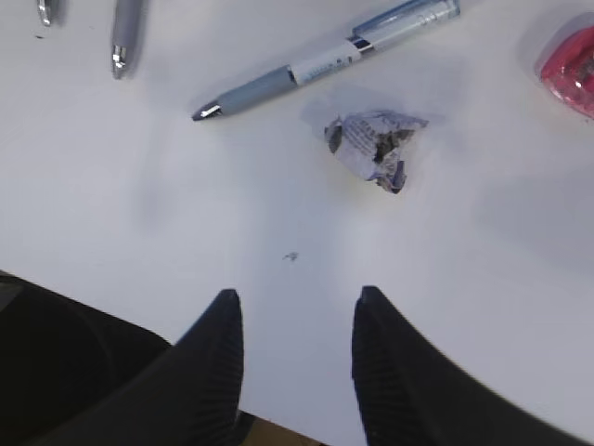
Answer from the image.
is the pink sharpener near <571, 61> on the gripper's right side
Yes
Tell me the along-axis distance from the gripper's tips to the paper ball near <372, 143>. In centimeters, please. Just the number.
10.2
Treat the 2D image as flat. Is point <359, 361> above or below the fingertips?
Below
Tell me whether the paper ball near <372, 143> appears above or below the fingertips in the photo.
Above
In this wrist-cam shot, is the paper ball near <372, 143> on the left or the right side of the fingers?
right
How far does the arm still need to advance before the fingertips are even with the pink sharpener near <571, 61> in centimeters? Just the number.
11.4
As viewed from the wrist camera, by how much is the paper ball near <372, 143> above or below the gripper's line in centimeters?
up 1.3
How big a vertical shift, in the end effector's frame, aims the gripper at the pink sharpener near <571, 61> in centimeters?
up 4.7
